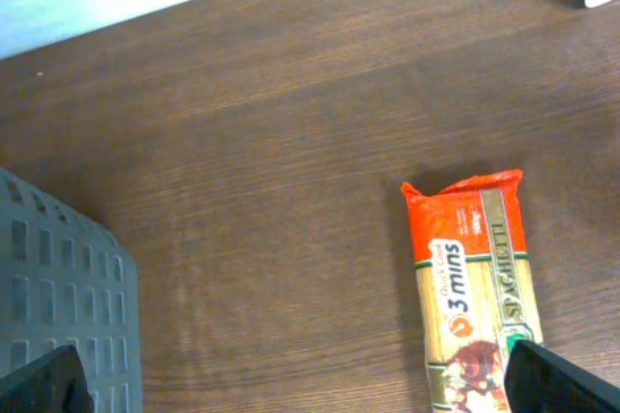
Tell me the distance between the camera and the orange spaghetti pack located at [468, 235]. (in millimetres) Reply in plain English.
The camera is 325 millimeters from the orange spaghetti pack.
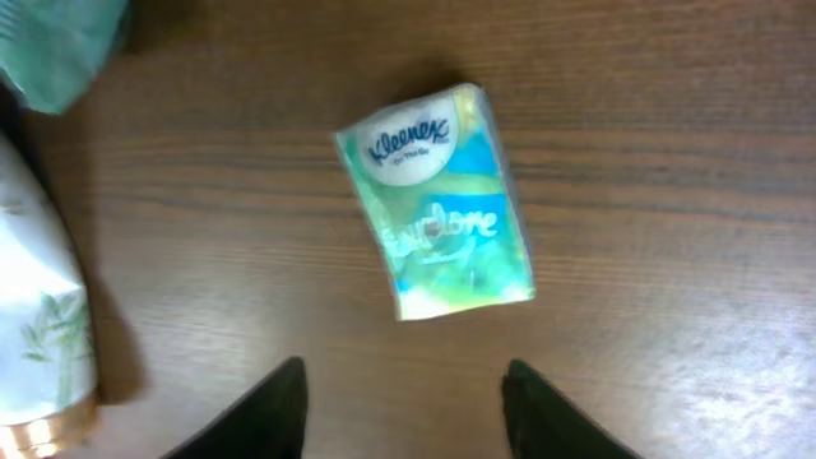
Tell me the distance between the camera and the packet located at [421, 152]. (in millimetres) Reply in plain English.
The camera is 136 millimeters from the packet located at [421, 152].
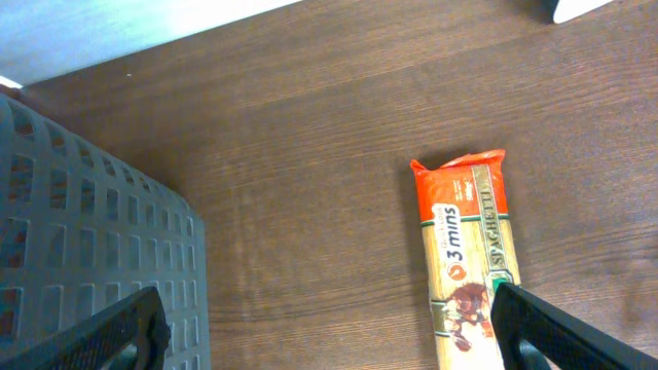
Tell me the distance between the camera and the grey lattice basket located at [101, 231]. (in millimetres) Reply in plain English.
The camera is 230 millimeters from the grey lattice basket.
